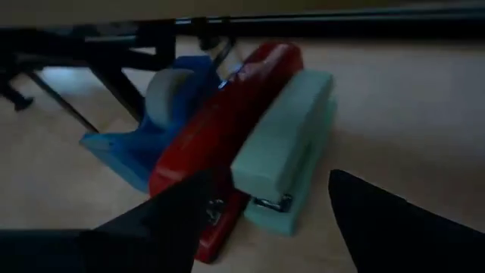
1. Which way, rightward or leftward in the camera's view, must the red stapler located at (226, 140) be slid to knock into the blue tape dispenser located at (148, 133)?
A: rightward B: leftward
B: leftward
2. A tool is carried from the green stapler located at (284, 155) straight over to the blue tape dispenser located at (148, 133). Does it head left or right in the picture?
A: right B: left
B: left
